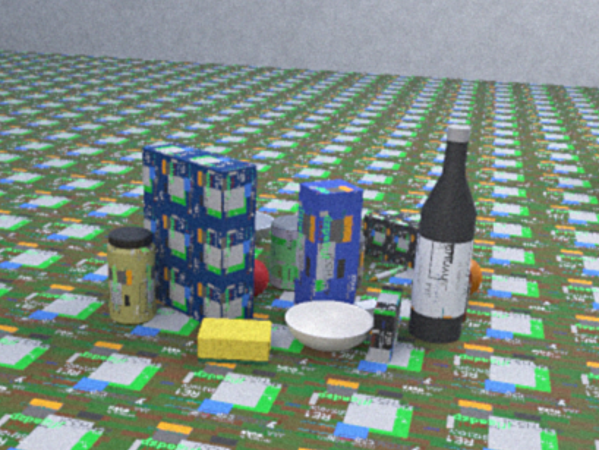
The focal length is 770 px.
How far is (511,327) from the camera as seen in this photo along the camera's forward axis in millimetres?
1166

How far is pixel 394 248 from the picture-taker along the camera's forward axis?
1.403 metres

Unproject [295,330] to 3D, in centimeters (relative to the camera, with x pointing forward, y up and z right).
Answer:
(104.1, -14.3, -0.6)

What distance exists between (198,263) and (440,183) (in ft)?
1.163

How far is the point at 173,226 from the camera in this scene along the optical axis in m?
1.127

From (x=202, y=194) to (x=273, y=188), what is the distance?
815mm

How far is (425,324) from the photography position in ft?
3.604

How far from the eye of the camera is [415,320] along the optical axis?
1111 millimetres

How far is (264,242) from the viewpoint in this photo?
1488mm

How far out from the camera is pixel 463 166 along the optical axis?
105.0 cm

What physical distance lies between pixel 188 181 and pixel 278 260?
23.6 cm

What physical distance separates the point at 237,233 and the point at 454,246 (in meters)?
0.297

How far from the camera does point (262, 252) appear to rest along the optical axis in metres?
1.432

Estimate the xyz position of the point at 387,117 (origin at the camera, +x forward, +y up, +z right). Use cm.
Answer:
(289.4, 39.2, 32.2)

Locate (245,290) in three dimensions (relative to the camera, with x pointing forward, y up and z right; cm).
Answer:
(111.4, -9.6, -7.9)

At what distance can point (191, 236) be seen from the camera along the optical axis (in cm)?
110.2

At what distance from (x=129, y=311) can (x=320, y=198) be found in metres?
0.316

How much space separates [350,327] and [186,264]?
256 millimetres
